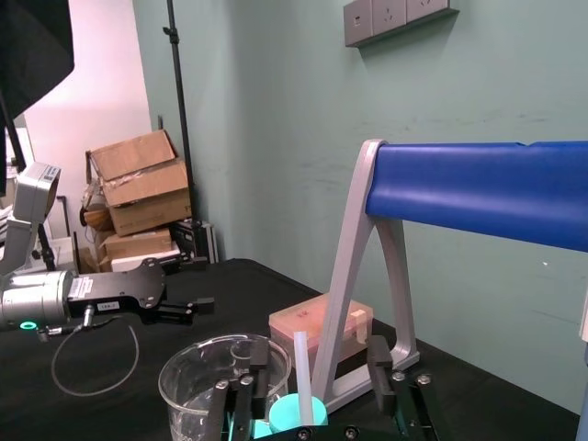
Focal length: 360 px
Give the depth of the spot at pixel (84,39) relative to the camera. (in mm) 2246 mm.
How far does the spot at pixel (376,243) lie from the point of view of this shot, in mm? 907 mm.
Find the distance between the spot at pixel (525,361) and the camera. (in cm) 64.9 cm.
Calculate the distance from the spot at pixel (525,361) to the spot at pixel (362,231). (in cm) 51.8 cm.
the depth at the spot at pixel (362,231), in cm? 35.3 cm.
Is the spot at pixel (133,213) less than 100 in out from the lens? Yep.
